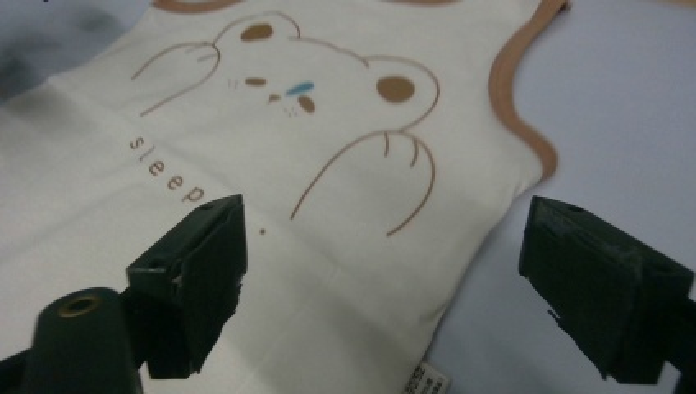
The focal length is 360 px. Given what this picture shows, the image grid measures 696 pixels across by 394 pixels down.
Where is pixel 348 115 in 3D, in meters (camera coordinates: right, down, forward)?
(0.001, -0.042, 0.187)

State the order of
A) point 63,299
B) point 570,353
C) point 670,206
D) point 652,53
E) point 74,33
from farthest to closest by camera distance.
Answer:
point 74,33
point 652,53
point 670,206
point 570,353
point 63,299

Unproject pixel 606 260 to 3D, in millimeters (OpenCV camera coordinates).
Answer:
(49, 12, 67)

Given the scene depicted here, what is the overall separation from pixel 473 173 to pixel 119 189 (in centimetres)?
17.0

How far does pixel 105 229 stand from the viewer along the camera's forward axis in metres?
0.164

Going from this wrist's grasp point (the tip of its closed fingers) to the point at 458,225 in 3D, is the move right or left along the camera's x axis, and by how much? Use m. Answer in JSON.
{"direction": "right", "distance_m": 0.037}

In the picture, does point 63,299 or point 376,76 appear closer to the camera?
point 63,299

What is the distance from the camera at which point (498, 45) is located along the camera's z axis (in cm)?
20.4

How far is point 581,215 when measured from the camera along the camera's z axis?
80mm

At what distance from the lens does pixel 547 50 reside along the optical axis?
19.9 centimetres

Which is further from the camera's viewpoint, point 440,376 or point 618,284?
point 440,376

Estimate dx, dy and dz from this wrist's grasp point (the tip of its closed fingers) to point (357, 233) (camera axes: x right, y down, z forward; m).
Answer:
(-0.005, 0.009, 0.037)

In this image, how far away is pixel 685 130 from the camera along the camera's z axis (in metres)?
0.160

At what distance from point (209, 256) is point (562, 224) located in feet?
0.256

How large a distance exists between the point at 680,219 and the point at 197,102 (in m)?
0.235

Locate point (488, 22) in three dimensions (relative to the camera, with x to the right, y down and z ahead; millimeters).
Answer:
(86, -107, 217)

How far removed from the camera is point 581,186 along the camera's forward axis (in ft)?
0.493

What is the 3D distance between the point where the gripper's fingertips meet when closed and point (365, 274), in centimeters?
3.6

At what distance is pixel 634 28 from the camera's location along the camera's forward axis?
20.1 cm

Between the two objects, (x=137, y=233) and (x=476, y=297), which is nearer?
(x=476, y=297)

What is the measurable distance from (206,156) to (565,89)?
18.7 cm

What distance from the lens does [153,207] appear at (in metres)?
0.167

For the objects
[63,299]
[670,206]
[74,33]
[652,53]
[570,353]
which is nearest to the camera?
[63,299]

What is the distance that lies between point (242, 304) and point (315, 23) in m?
0.186

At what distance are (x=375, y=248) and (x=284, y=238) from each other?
0.038 m

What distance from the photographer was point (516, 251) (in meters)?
0.138

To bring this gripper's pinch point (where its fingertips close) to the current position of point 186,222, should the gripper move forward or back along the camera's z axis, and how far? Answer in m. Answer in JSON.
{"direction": "back", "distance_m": 0.034}
